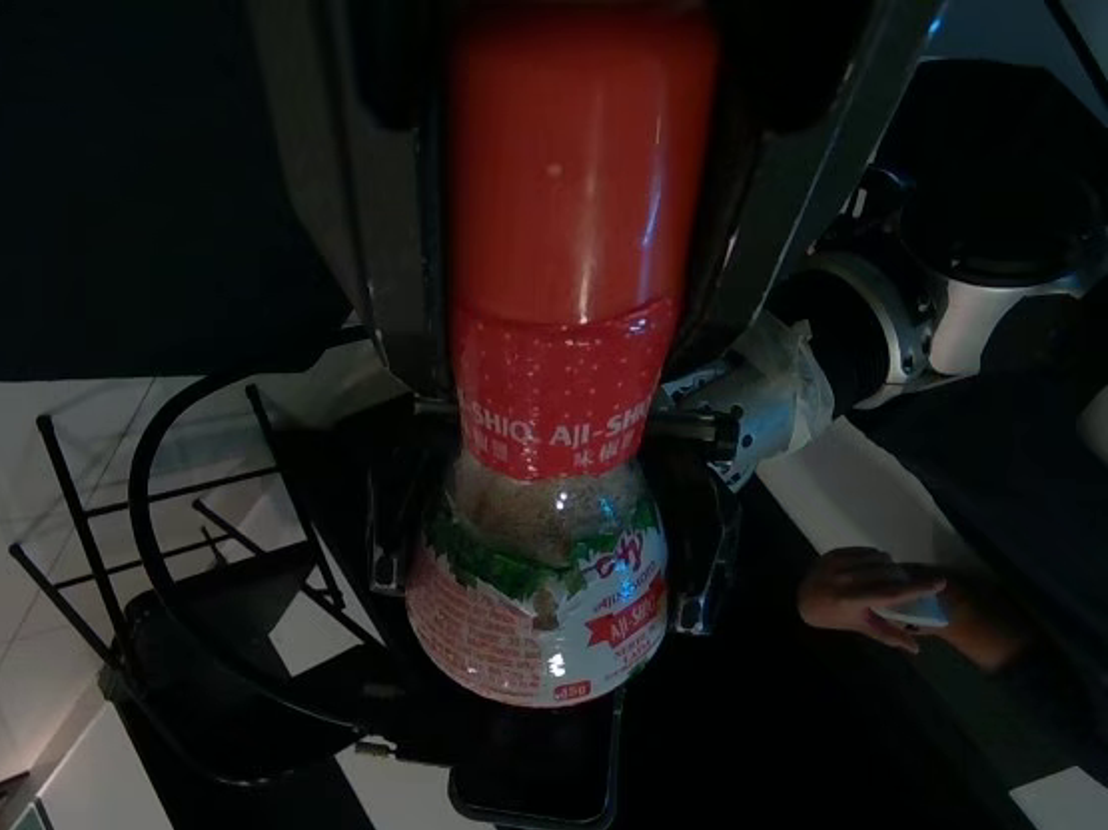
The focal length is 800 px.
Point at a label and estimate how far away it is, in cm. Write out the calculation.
Position in the image: (555, 398)
Endpoints: (457, 396), (655, 387)
Apparent size = √((655 − 457)² + (396 − 387)²) = 198 px
Real size ≈ 2.1 cm
Depth = focal length × real size / apparent size = 800 × 2.1 / 198 = 8.5 cm
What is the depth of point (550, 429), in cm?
8.3
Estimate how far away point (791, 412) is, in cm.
29.4
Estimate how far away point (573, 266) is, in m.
0.068
